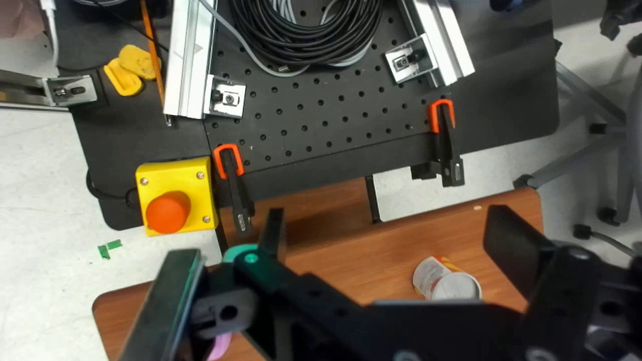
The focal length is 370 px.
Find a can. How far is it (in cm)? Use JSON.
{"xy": [442, 282], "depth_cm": 42.6}
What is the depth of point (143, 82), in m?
0.415
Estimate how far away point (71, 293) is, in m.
1.138
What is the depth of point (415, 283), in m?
0.482
